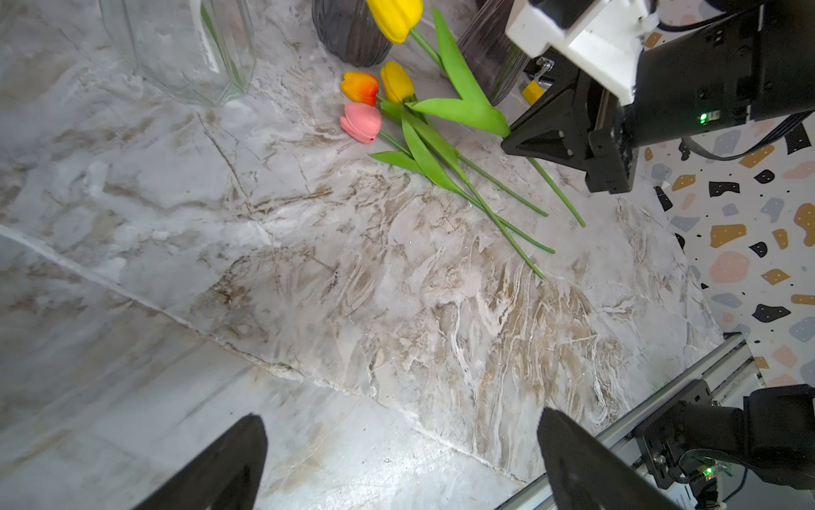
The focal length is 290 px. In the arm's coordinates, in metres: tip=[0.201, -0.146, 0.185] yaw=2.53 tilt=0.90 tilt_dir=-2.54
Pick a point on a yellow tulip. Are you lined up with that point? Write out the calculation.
Yellow tulip: pixel (397, 82)
Going straight down, the gripper lands at: (319, 398)
Offset right in the picture ≈ 0.047 m
Offset up in the picture ≈ 0.305 m
Picture right, in the arm's axes = (cos(yaw), sin(yaw)) = (cos(2.53), sin(2.53)) = (-0.819, 0.574)
Picture up, in the arm's axes = (-sin(yaw), cos(yaw)) = (-0.574, -0.819)
Move = offset right * picture right + offset up * picture up = 0.047 * (-0.819, 0.574) + 0.305 * (-0.574, -0.819) = (-0.214, -0.223) m
Target = tip + move = (0.201, -0.146) + (-0.214, -0.223) = (-0.013, -0.369) m
Length of the move = sqrt((-0.214)^2 + (-0.223)^2) = 0.309 m
Lined up (within 0.02 m)? 0.309 >= 0.02, so no
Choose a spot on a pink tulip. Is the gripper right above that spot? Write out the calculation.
Pink tulip: pixel (361, 121)
Going straight down, the gripper lands at: (319, 398)
Offset right in the picture ≈ 0.012 m
Offset up in the picture ≈ 0.254 m
Picture right, in the arm's axes = (cos(yaw), sin(yaw)) = (cos(2.53), sin(2.53)) = (-0.819, 0.574)
Picture up, in the arm's axes = (-sin(yaw), cos(yaw)) = (-0.574, -0.819)
Move = offset right * picture right + offset up * picture up = 0.012 * (-0.819, 0.574) + 0.254 * (-0.574, -0.819) = (-0.156, -0.201) m
Target = tip + move = (0.201, -0.146) + (-0.156, -0.201) = (0.045, -0.347) m
Length of the move = sqrt((-0.156)^2 + (-0.201)^2) = 0.254 m
Lined up (within 0.02 m)? 0.254 >= 0.02, so no
